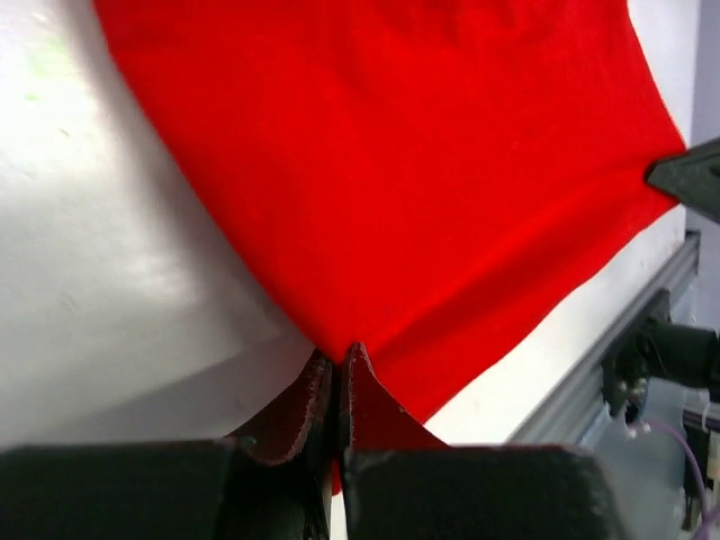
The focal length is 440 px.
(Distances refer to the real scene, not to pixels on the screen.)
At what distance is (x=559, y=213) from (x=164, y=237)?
20.0cm

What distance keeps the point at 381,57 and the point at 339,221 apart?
6.6 cm

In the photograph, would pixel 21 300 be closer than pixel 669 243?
Yes

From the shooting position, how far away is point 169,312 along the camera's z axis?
5.17 inches

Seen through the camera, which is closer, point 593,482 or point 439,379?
point 593,482

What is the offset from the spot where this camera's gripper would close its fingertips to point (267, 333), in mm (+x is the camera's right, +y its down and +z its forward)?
(-28, -3, 8)

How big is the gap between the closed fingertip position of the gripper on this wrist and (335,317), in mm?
18

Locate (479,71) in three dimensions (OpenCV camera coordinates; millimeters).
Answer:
(53, -95, 204)

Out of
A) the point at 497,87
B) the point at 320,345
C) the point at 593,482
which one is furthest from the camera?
the point at 497,87

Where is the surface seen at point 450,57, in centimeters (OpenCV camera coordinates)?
(3.7, -9.5, 19.2)

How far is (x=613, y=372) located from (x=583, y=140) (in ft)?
0.866

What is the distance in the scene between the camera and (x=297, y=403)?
9.1cm

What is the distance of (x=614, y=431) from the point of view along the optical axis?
464 millimetres

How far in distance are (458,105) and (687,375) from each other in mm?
399

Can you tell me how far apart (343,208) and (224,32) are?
6.8 centimetres

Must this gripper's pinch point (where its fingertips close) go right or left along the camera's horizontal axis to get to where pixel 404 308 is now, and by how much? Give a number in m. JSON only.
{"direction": "right", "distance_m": 0.024}

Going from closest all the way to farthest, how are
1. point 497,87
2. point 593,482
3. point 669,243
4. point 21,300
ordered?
point 593,482
point 21,300
point 497,87
point 669,243

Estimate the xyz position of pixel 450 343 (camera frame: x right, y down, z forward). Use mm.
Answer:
(38, 32, 201)

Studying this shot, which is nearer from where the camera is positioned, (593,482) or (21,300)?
(593,482)

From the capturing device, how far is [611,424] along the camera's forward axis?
451 mm

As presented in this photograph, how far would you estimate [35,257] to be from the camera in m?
0.107

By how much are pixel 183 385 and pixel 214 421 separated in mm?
18

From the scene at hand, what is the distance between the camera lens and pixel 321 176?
0.515 ft

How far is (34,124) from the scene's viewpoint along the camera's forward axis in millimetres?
104

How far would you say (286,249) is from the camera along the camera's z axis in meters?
0.151

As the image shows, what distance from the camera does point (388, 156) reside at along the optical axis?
0.176 metres

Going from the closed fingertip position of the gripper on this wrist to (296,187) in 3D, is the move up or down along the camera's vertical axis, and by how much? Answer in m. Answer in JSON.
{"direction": "up", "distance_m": 0.054}
